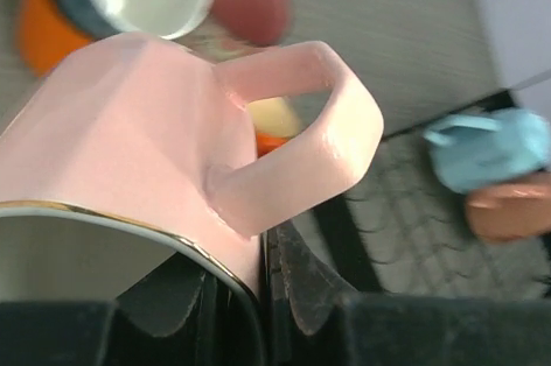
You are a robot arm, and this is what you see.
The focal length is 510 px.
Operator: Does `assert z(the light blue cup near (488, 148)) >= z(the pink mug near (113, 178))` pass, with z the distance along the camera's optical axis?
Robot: yes
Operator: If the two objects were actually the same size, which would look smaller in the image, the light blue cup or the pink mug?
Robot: the light blue cup
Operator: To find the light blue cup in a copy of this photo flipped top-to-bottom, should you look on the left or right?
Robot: right
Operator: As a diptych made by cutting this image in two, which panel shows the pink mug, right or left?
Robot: left
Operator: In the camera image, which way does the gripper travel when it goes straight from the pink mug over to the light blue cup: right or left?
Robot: right
